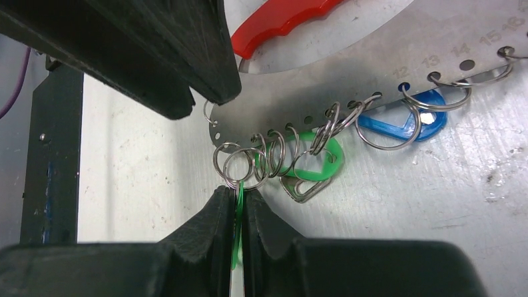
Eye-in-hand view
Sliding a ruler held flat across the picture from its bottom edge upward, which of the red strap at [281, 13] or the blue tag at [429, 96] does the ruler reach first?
The blue tag
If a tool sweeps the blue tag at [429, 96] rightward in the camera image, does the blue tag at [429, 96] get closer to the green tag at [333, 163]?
No
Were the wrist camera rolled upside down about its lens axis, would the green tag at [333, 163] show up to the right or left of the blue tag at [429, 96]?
Right
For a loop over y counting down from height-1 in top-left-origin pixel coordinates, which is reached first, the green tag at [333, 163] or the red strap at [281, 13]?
The green tag
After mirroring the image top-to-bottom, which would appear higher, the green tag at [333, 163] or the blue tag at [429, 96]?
The green tag
